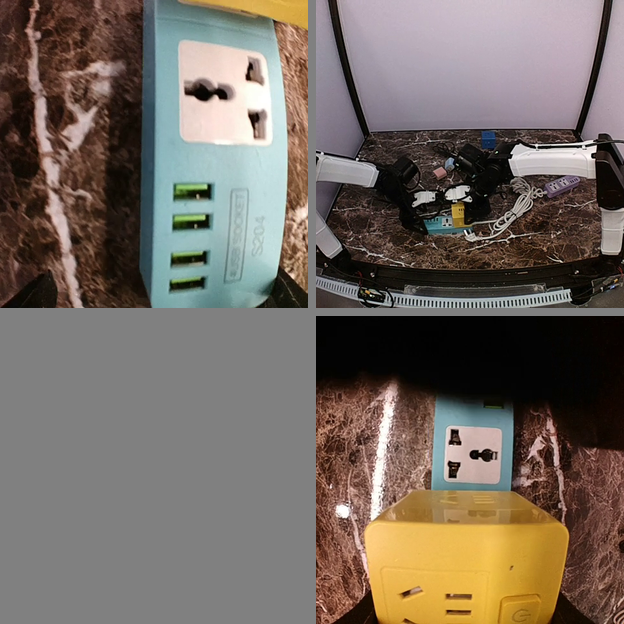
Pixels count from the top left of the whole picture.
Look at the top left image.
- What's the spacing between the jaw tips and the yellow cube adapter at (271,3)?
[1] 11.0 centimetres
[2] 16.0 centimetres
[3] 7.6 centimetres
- 1
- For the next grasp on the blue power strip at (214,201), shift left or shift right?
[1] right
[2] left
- 1
